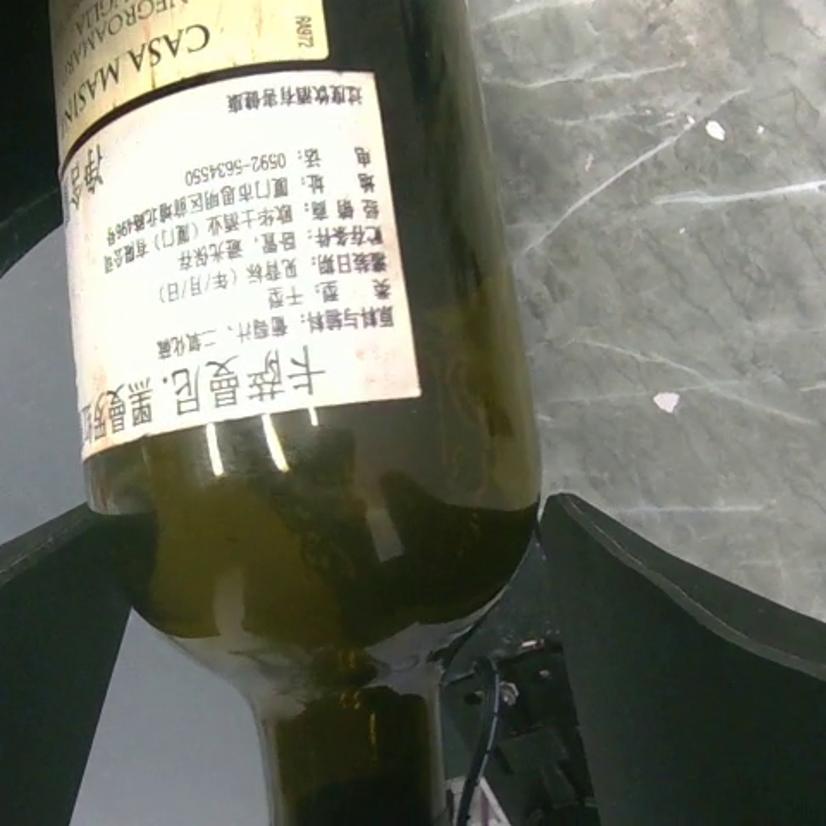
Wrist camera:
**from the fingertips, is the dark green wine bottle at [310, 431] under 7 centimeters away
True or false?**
true

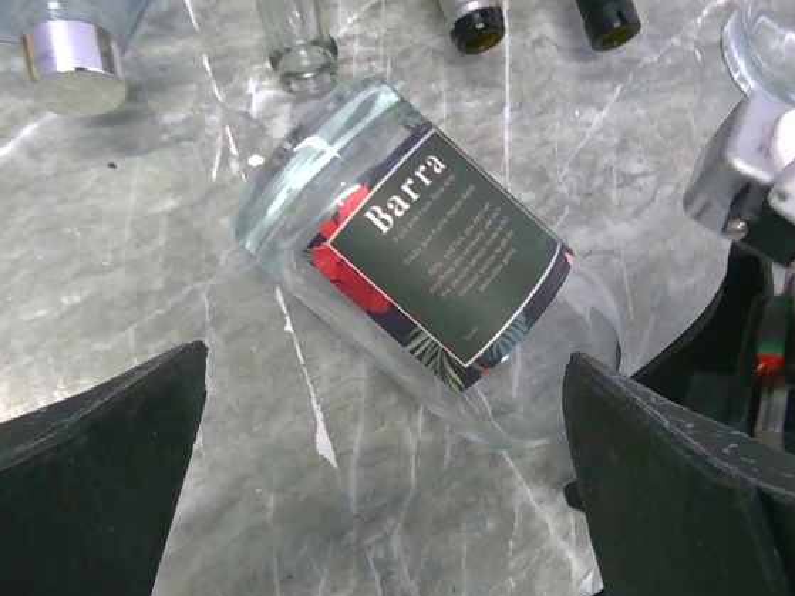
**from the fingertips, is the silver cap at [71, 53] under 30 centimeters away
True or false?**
true

